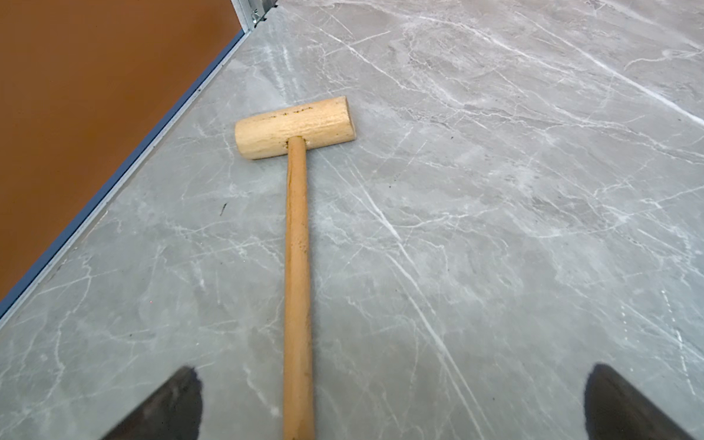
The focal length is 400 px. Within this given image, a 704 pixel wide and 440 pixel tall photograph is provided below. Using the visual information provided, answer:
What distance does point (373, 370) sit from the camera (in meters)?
0.180

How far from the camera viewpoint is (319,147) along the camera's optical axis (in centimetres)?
26.6

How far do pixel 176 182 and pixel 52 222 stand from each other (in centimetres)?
8.7

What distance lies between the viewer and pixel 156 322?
0.215 metres

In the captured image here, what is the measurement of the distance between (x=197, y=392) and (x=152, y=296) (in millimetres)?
138

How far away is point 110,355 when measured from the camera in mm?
210

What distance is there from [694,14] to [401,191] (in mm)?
291

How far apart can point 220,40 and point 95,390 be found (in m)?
0.349

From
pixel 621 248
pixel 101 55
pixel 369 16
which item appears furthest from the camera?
pixel 369 16

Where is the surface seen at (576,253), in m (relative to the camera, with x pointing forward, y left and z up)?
(0.187, -0.111, -0.015)

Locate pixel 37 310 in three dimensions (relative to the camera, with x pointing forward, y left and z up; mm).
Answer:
(235, 162, -42)

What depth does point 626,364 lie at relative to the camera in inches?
6.22

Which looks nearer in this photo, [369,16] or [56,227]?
[56,227]

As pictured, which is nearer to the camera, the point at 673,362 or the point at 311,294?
the point at 673,362

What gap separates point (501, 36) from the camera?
306mm

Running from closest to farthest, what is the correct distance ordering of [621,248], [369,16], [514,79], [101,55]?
[621,248]
[514,79]
[101,55]
[369,16]

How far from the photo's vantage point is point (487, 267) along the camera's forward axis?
0.637 feet

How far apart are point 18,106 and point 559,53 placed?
0.365m

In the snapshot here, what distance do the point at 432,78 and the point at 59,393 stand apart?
0.271 metres

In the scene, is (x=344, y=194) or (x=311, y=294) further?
(x=344, y=194)

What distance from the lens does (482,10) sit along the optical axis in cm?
33.5

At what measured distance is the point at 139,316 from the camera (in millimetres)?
220

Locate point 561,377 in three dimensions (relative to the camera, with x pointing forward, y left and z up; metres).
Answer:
(0.161, -0.085, -0.059)
